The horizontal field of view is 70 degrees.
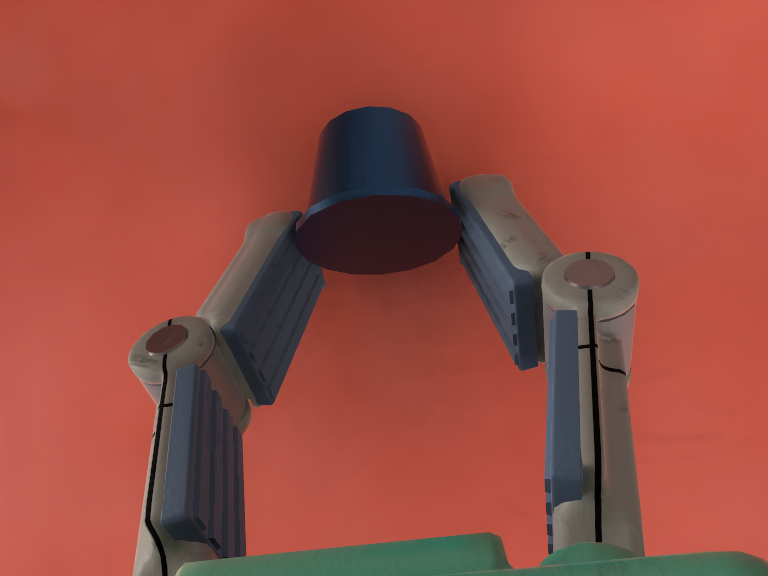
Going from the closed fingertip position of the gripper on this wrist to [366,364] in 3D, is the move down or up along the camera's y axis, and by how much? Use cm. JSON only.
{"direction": "down", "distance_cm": 2.8}

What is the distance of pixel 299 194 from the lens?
163 millimetres

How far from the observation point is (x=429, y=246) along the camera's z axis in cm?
12.9

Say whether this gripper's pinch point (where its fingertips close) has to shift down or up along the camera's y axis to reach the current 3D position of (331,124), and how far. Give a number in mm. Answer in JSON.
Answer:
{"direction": "up", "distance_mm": 30}

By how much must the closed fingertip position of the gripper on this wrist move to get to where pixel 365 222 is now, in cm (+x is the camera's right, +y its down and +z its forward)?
(-0.4, -0.7, -1.1)

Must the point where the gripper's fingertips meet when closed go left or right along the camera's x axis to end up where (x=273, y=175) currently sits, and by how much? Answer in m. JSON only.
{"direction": "left", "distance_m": 0.033}

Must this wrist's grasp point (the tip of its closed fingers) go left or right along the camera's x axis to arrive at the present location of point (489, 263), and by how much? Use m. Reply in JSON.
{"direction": "right", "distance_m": 0.020}

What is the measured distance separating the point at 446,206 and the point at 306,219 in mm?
29

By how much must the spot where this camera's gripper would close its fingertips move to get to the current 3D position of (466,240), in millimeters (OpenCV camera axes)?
(18, -4, -6)

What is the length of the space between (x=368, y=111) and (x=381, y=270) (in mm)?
39

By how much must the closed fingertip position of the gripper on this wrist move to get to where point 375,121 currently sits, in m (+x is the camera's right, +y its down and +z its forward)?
(-0.002, -0.030, -0.007)

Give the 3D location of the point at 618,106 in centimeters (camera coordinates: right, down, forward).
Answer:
(6.5, -5.0, 15.2)

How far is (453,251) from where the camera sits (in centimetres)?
15.3

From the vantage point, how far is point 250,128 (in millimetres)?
168

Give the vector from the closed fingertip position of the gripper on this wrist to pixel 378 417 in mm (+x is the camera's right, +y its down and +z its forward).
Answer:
(-1, 43, 24)

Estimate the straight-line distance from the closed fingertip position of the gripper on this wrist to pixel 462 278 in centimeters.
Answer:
3.4

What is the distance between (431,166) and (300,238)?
33mm

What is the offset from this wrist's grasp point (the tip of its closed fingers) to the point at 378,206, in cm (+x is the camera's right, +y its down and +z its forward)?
(-0.1, -1.0, -1.6)

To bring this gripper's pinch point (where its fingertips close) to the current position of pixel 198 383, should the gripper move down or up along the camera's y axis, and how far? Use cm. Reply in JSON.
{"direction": "down", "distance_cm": 2.3}

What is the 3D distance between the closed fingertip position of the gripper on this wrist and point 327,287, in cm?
3.5
